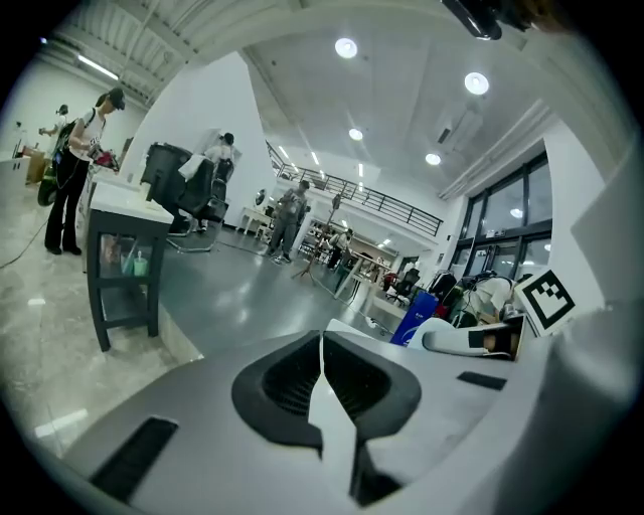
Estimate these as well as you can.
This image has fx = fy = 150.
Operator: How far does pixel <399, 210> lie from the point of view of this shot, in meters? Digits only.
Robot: 5.760
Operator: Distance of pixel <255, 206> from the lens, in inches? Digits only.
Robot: 180.1
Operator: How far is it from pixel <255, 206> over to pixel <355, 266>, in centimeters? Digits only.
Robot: 403.5
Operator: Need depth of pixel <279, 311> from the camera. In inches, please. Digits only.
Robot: 50.1
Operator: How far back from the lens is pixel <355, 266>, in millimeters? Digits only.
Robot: 2119
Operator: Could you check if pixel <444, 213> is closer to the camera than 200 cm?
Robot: No.
